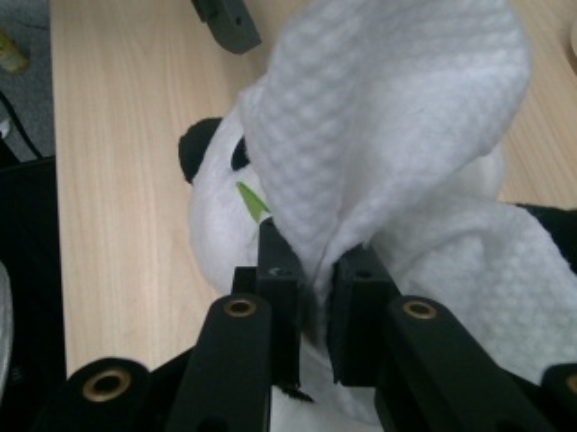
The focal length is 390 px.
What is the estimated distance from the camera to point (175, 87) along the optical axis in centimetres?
26.5

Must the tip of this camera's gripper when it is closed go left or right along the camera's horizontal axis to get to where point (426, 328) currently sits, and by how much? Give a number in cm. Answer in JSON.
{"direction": "right", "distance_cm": 2.0}

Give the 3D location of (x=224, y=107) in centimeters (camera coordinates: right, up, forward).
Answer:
(-4.3, 7.3, 26.1)

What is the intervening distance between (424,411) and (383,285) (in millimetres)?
25

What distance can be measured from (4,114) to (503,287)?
1258 millimetres

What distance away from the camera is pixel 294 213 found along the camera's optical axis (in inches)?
3.42

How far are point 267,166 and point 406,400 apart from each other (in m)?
0.051

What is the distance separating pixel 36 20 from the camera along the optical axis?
43.71 inches

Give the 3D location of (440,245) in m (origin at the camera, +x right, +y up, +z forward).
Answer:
(0.038, -0.007, 0.100)

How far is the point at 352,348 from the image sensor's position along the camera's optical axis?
7.8 centimetres

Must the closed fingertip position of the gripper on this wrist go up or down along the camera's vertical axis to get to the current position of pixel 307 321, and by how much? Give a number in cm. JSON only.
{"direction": "down", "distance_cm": 1.8}

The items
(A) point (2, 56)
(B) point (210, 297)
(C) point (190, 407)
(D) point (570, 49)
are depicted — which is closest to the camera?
(C) point (190, 407)

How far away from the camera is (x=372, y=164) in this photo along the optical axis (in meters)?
0.087

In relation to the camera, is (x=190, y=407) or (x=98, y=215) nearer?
(x=190, y=407)

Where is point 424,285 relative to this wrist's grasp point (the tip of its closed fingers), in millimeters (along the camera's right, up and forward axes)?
(32, -11, -11)

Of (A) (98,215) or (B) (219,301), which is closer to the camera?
(B) (219,301)

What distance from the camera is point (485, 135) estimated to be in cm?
8.7

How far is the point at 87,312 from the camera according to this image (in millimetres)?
215

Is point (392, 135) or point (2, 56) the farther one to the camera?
point (2, 56)

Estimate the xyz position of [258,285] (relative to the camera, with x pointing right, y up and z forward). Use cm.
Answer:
(-0.6, -1.4, 7.6)

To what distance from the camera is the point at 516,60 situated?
0.272 ft

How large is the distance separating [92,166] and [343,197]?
21.0 cm

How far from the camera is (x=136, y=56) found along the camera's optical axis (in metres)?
0.272

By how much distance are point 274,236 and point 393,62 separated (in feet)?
0.152

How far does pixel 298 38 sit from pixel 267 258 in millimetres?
44

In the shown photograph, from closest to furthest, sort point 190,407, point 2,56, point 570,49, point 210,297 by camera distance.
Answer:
point 190,407
point 210,297
point 570,49
point 2,56

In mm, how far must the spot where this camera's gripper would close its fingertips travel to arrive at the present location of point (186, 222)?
137
